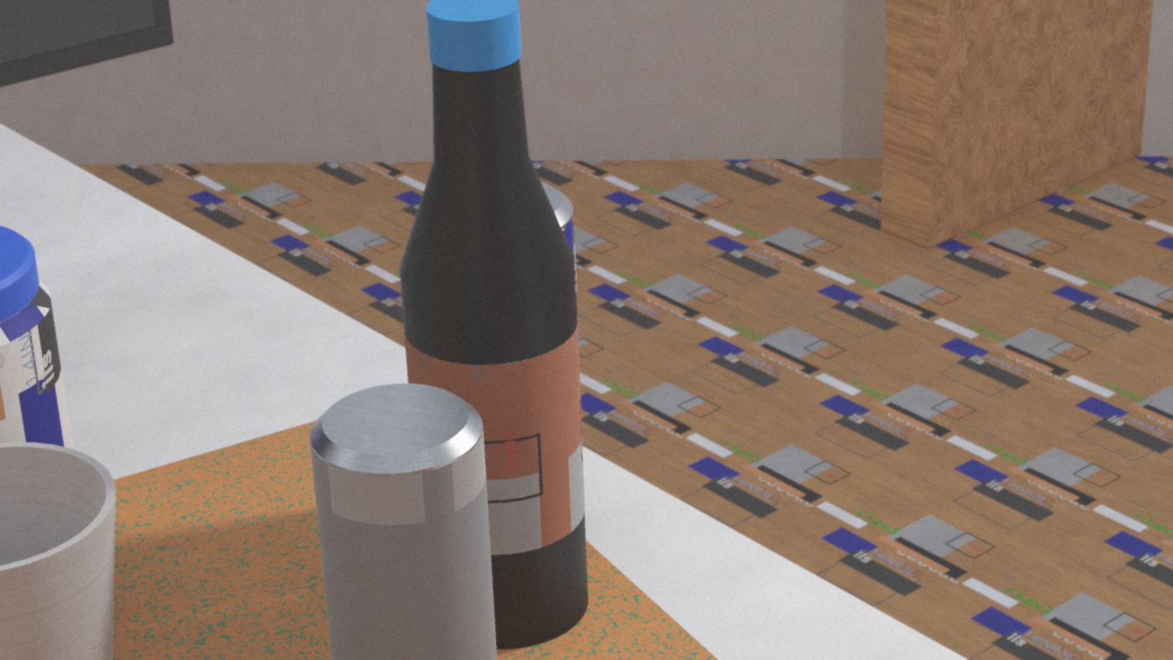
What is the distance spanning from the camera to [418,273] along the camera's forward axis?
0.810 metres

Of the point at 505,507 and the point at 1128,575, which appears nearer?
the point at 505,507

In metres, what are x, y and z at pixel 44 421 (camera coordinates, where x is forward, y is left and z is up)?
(0.843, 0.188, -0.032)

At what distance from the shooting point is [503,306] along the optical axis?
0.802 meters

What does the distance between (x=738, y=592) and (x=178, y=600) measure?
0.208m

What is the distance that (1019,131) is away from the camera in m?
3.359

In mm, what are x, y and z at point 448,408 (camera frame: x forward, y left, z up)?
(746, 42, -24)

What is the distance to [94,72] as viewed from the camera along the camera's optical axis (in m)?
3.611

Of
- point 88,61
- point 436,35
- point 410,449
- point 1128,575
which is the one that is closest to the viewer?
point 410,449

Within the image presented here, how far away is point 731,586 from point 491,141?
0.207 m

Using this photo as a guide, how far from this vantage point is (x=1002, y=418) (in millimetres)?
2892

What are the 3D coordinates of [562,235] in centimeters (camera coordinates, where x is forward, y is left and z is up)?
(82.1, 0.8, 3.2)

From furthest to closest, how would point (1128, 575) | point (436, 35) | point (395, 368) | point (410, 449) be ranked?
point (1128, 575) > point (395, 368) > point (436, 35) > point (410, 449)

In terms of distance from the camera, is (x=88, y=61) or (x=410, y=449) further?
(x=88, y=61)

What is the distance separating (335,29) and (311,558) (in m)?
2.701

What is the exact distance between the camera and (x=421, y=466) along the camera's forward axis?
28.40 inches

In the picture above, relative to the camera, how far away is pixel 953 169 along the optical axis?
10.795 feet

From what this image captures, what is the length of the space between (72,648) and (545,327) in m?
0.187

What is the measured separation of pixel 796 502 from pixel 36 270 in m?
1.959

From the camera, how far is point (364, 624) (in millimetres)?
747

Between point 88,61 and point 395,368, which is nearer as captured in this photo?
point 395,368

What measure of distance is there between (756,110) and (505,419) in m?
2.793

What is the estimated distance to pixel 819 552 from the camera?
2642mm
